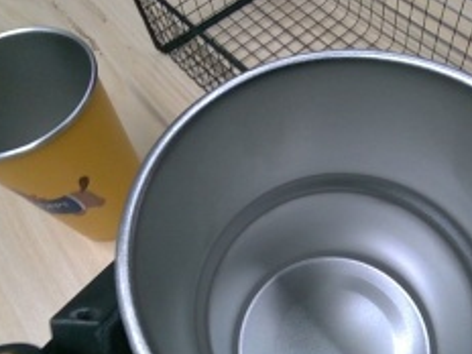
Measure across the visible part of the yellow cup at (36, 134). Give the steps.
Physical span ≈ 8.0 cm
Edge pixels: (7, 186), (87, 46)
Apparent span = √((87 - 7)² + (186 - 46)²) = 161 px
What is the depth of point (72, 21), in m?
0.401
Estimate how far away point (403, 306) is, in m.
0.109
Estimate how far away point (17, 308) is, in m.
0.281
